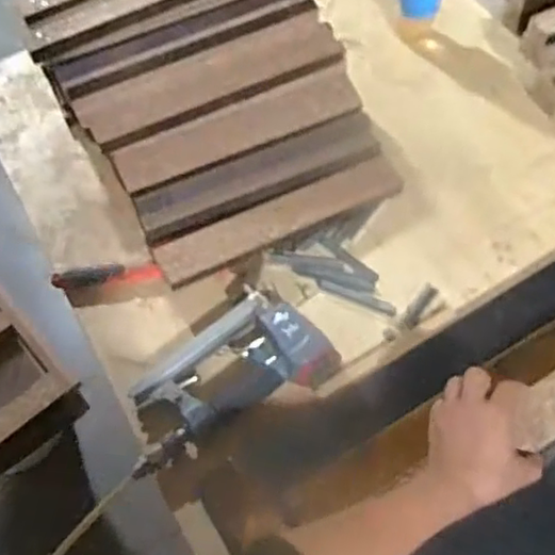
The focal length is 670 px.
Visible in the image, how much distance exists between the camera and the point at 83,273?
809 millimetres

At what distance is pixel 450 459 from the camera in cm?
55.3

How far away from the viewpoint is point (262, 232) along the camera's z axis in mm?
801

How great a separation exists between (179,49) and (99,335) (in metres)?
0.351

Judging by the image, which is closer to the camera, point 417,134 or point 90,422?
point 417,134

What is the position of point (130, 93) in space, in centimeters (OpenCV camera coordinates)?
(-17.2, -21.5, 80.0)

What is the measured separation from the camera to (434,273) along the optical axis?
796mm

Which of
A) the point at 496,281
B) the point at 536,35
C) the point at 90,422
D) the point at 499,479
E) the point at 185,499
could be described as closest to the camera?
the point at 499,479

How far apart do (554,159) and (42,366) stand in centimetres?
88.3

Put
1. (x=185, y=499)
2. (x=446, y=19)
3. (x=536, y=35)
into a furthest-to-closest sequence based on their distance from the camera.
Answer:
(x=446, y=19) > (x=536, y=35) > (x=185, y=499)

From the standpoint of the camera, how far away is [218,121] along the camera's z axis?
0.839 metres

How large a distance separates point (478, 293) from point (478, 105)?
296 millimetres

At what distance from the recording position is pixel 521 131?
0.900 m

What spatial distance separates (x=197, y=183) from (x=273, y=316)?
8.67 inches

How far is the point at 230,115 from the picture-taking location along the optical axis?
2.757ft

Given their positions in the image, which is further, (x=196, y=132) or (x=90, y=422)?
(x=90, y=422)

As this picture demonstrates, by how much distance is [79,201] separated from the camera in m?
0.891

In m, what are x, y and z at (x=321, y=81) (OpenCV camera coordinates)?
(0.054, -0.243, 0.854)

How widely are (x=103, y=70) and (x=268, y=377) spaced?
1.333 ft

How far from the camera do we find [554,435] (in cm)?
61.2

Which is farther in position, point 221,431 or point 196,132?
point 196,132

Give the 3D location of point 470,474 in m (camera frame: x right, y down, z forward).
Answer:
(0.155, 0.159, 0.536)

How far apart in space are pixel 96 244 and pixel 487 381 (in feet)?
1.696
